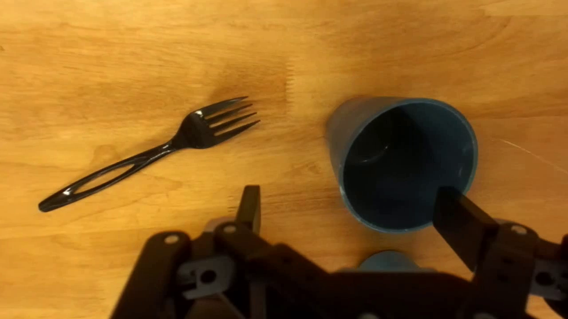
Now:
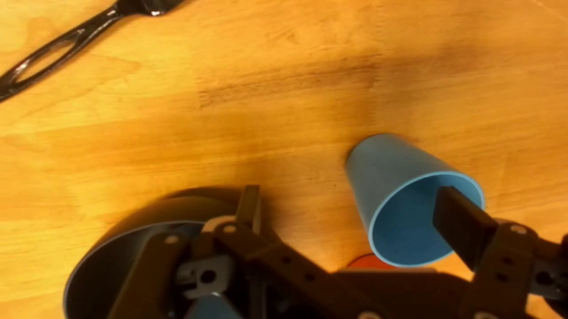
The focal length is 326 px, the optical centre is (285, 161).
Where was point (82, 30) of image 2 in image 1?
[142, 157]
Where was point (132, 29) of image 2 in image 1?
[180, 157]
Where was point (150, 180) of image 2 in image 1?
hidden
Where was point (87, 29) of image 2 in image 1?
[146, 157]
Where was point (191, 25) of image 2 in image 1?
[229, 156]
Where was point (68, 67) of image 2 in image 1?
[121, 183]
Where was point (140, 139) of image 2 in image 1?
hidden
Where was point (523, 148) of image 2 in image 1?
hidden
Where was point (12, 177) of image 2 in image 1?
[50, 270]
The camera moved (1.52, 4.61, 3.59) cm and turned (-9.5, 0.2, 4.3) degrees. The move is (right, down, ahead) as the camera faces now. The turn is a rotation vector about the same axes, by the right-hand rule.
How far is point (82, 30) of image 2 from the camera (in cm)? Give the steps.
Same point in image 1: (142, 157)
Lens distortion: small
Corrected for the turn = (142, 157) rotated by (9.5, -0.2, -4.3) degrees = (137, 113)
Disparity in y = 113 - 30 = 83 px
Pixels from centre = 113 - 161 = -48 px
Depth = (focal length · move down - pixels from centre · move ahead) / disparity = (326 · 4.61 - (-48) · 3.59) / 83 = (1502.86 - (-172.32)) / 83 = 1675.18 / 83 = 20.2 cm
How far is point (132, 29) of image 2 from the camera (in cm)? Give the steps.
Same point in image 1: (180, 157)
Lens distortion: small
Corrected for the turn = (180, 157) rotated by (9.5, -0.2, -4.3) degrees = (175, 110)
Disparity in y = 110 - 29 = 81 px
Pixels from centre = 110 - 161 = -51 px
Depth = (focal length · move down - pixels from centre · move ahead) / disparity = (326 · 4.61 - (-51) · 3.59) / 81 = (1502.86 - (-183.09)) / 81 = 1685.95 / 81 = 20.8 cm
